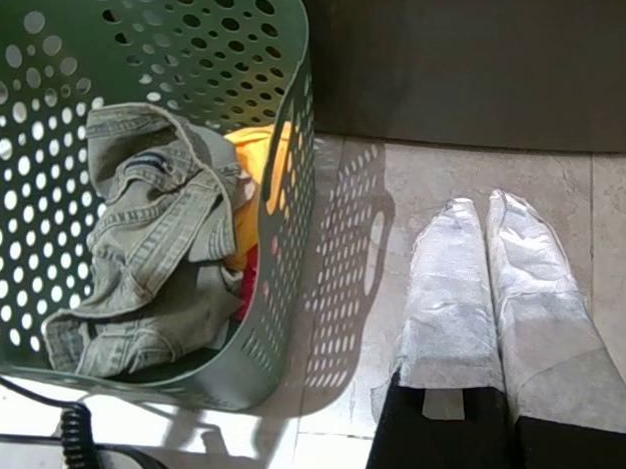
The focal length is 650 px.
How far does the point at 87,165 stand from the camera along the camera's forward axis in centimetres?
75.7

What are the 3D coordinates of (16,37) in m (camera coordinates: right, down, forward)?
(-0.264, -0.179, 0.636)

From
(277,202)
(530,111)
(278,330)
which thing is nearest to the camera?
(277,202)

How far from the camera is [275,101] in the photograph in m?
0.754

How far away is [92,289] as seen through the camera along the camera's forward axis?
0.774 meters

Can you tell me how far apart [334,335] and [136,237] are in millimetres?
249

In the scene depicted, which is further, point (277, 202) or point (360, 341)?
point (360, 341)

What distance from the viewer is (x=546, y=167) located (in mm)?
829

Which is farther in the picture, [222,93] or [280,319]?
[222,93]

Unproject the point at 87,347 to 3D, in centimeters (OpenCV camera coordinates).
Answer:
(-21.9, 11.3, 68.4)

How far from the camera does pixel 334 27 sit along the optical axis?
2.191 ft

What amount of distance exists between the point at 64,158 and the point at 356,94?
323 mm

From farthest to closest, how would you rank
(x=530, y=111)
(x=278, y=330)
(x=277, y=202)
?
(x=530, y=111) → (x=278, y=330) → (x=277, y=202)

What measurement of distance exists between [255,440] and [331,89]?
0.415 metres

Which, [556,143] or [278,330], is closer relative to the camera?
[278,330]

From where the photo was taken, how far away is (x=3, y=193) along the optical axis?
633 mm

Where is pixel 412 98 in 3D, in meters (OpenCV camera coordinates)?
(0.119, -0.163, 0.757)

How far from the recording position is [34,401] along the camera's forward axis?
77.2 cm

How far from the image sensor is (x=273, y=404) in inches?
29.41

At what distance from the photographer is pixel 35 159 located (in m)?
0.674

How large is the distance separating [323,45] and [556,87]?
26.4cm

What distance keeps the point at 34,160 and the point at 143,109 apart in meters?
0.113

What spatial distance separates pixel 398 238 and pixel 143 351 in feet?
1.070
